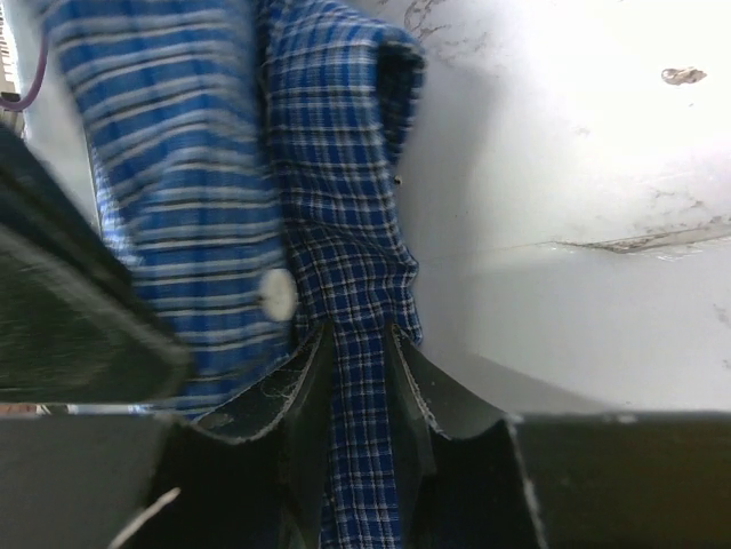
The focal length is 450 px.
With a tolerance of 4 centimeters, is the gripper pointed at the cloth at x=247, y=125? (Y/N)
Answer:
N.
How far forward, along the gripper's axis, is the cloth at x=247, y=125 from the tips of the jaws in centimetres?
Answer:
1.7
